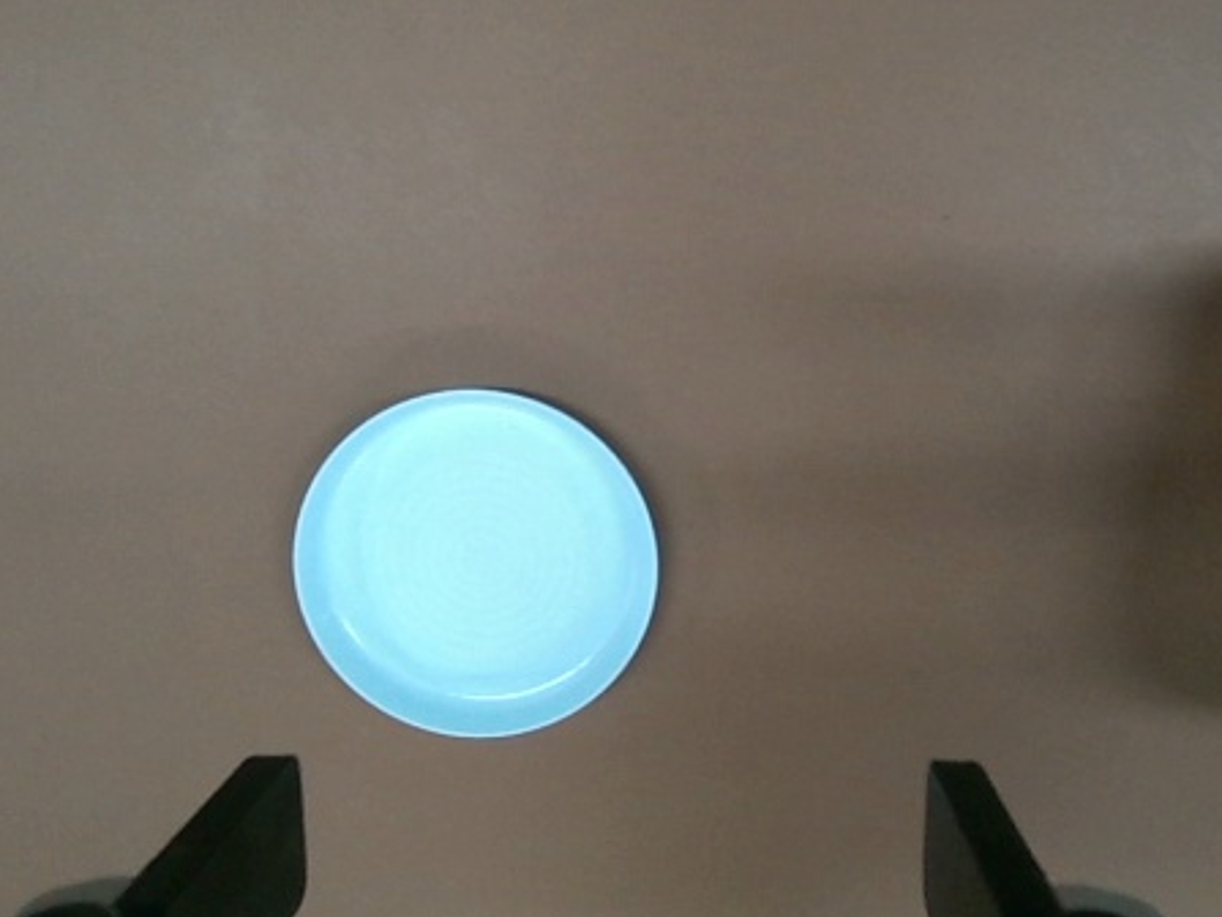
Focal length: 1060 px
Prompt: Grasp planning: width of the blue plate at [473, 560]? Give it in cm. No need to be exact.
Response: 19 centimeters

